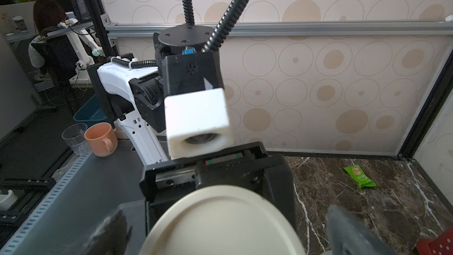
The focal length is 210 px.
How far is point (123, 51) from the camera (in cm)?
67.4
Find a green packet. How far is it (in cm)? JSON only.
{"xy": [354, 171], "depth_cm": 68.0}
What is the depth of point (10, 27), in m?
2.249
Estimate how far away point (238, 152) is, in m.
0.167
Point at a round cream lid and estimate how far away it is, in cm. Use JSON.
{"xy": [222, 239], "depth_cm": 9.3}
